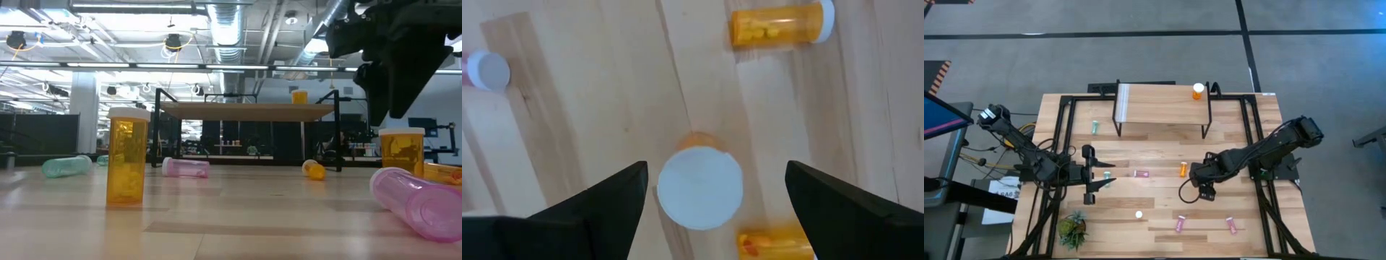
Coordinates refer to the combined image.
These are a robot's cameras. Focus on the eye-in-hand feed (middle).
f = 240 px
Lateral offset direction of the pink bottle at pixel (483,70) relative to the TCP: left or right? left
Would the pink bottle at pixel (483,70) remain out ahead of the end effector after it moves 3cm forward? yes
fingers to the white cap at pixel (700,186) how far 0.6in
